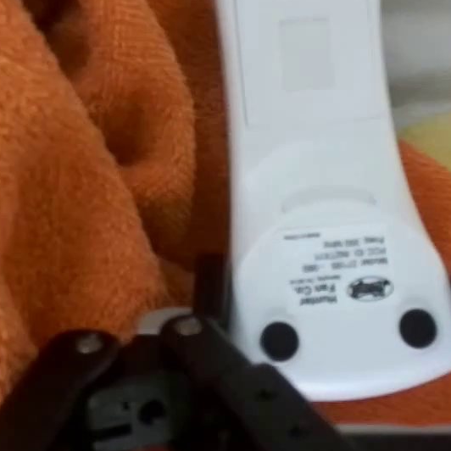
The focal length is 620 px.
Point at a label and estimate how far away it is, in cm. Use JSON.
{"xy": [336, 258], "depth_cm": 14.7}
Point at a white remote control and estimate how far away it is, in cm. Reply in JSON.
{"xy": [343, 313], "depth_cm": 14.3}
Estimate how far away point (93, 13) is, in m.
0.152
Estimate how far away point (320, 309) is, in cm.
14.3
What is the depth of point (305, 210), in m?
0.152
